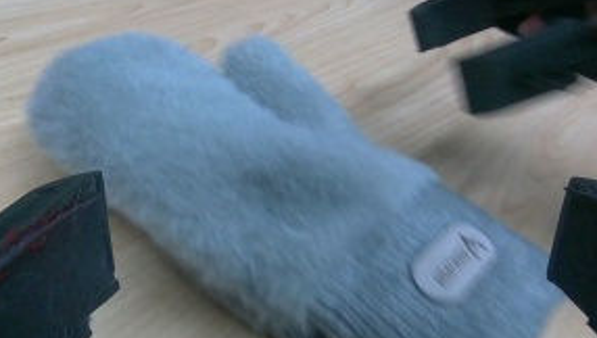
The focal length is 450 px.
Along the optical axis, the spot at x=424, y=128 is offset behind the spot at x=487, y=7 by 0.078 m.
In terms of distance to the camera, between the spot at x=570, y=291 and the spot at x=157, y=247 the larger belongs to the spot at x=157, y=247.
From the look of it, the spot at x=418, y=103 is 0.326 m from the camera.
In camera coordinates, the spot at x=289, y=11 has a depth of 0.386 m.
Between the spot at x=289, y=11 and the spot at x=157, y=247, the distance is 0.259 m.
